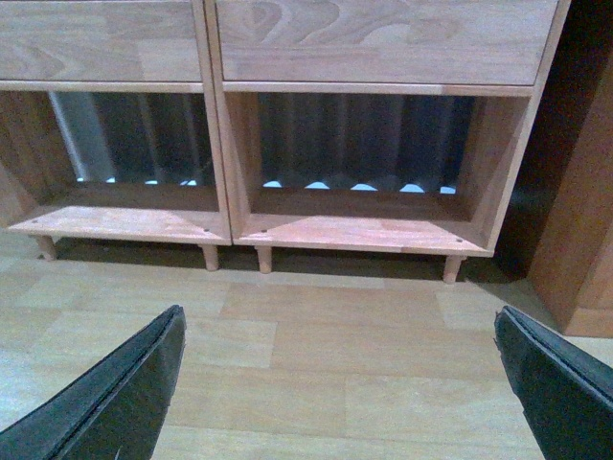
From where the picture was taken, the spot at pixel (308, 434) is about 630 mm away.
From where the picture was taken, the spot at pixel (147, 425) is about 81 mm away.
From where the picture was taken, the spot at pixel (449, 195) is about 1066 mm away.
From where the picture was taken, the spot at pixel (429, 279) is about 958 mm away.
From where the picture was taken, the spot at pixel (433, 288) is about 929 mm away.
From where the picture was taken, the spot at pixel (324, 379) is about 719 mm away.
